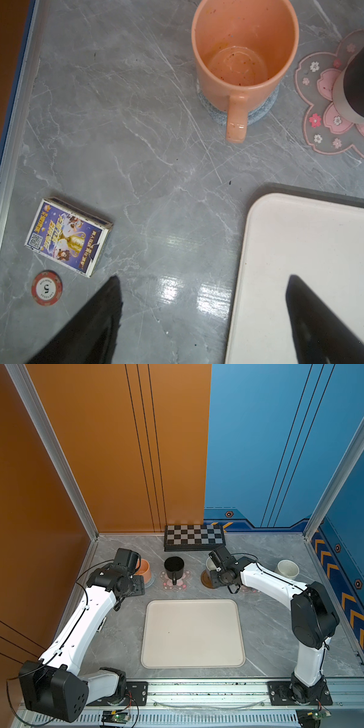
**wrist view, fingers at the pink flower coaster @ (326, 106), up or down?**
up

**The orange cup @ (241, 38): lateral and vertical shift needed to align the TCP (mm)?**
46 right, 94 up

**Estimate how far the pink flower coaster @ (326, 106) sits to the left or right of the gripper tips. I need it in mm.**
155 right

